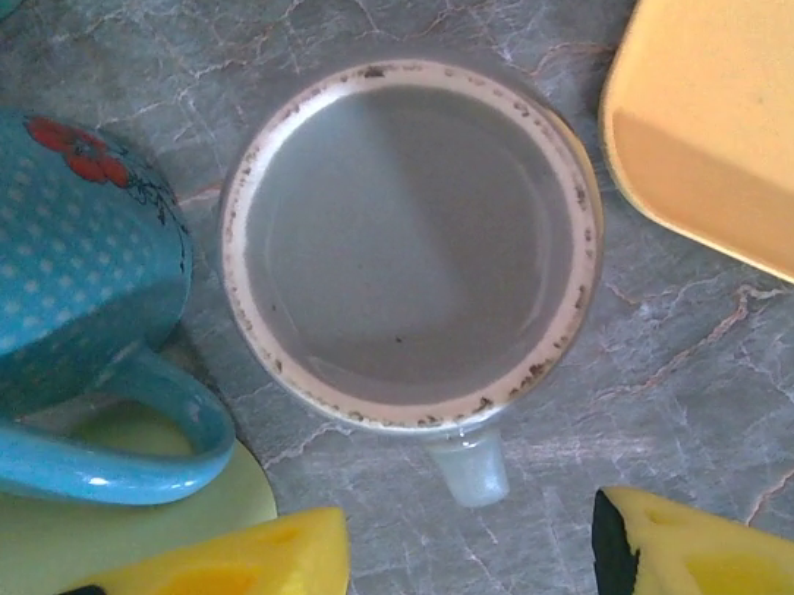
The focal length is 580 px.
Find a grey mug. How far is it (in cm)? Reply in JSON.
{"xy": [410, 248], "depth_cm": 8.0}
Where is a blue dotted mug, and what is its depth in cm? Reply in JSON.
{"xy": [82, 248], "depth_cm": 12.8}
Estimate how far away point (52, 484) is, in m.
0.11
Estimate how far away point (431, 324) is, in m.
0.08
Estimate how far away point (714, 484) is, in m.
0.20
